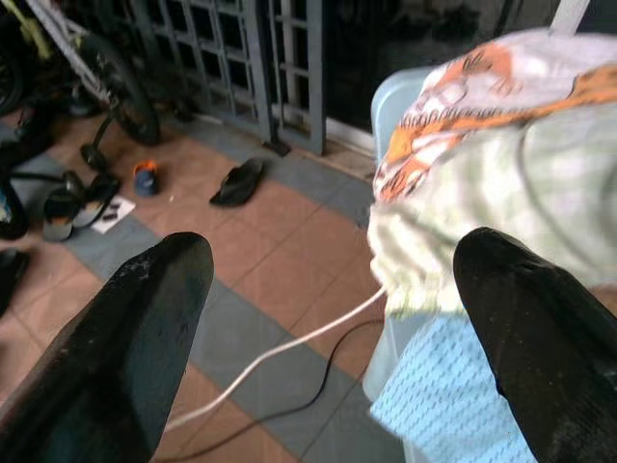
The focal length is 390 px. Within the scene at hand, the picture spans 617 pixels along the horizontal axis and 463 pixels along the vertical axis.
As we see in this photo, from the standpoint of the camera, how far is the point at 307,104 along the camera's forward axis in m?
1.27

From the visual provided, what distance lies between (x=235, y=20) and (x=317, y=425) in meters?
1.13

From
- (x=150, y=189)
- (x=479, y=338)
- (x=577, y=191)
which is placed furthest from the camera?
(x=150, y=189)

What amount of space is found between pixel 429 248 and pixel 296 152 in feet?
3.72

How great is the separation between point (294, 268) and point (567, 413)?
0.98 metres

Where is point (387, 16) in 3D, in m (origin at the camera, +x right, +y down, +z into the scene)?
(0.195, -0.574, 1.049)

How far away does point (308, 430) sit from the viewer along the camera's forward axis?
79.8cm

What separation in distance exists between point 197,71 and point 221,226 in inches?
25.06

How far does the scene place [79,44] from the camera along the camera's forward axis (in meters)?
1.27

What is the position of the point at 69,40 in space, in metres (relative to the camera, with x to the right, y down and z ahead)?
(-0.811, -0.628, 1.289)

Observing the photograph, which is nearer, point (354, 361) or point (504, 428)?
point (504, 428)

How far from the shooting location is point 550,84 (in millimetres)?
289

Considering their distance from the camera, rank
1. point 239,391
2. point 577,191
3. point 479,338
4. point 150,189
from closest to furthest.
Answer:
point 479,338, point 577,191, point 239,391, point 150,189

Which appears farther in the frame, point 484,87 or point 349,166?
point 349,166

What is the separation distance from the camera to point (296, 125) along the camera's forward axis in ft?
4.37

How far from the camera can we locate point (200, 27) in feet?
4.17

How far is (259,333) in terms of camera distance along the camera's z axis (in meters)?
0.92

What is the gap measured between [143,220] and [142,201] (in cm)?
8.5

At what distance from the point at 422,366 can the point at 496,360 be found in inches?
6.77

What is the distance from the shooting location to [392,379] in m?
0.28

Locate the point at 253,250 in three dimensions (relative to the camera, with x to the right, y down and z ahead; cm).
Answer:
(-16.8, 5.4, 107.6)

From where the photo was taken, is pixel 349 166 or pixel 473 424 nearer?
pixel 473 424

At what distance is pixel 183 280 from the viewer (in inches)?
3.24
